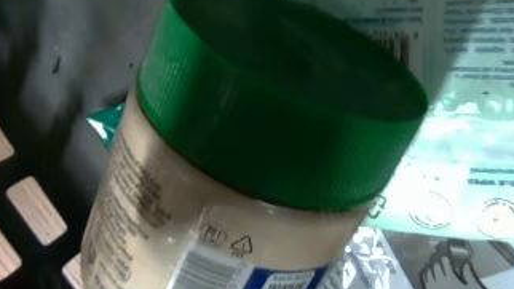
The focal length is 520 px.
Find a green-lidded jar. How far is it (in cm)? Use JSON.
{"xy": [275, 112], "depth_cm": 9.3}
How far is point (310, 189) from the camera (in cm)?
10.0
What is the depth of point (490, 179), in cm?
14.3
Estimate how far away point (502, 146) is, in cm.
13.9
